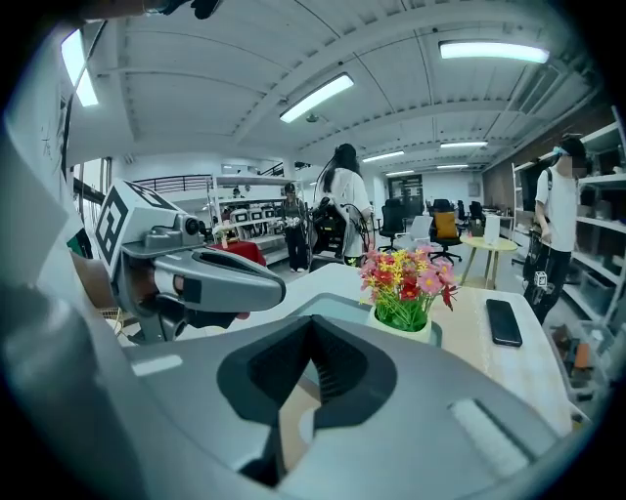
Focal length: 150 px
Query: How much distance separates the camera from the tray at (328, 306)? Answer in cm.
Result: 40.8 cm
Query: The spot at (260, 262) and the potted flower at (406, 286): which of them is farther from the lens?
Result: the spot at (260, 262)
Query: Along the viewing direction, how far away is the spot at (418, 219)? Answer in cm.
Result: 230.1 cm
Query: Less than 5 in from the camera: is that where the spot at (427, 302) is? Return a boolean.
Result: false
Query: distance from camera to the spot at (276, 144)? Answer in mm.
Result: 3336 mm
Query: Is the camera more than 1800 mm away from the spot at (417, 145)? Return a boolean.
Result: true
